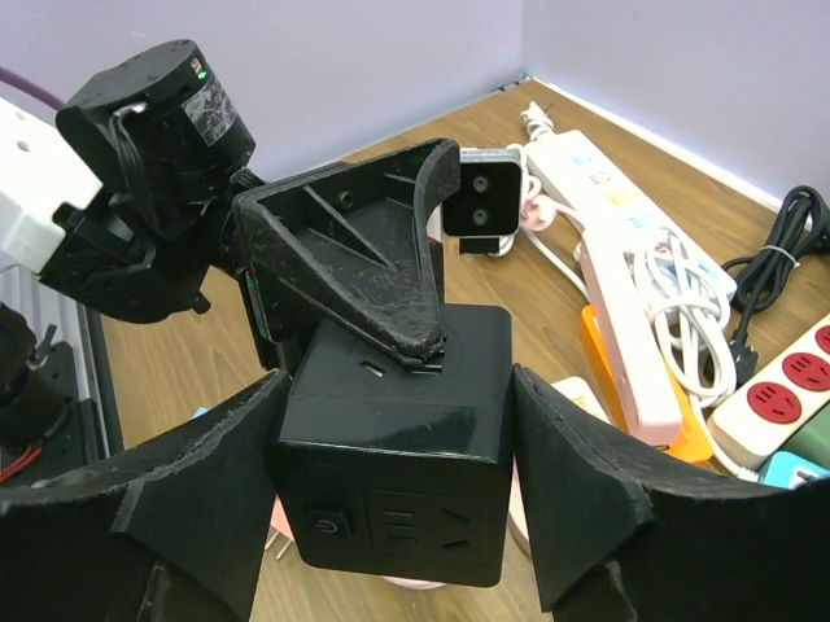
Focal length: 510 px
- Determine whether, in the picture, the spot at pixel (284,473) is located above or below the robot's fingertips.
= below
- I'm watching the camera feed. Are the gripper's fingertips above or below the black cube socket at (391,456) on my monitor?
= above
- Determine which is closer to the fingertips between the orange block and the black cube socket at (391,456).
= black cube socket
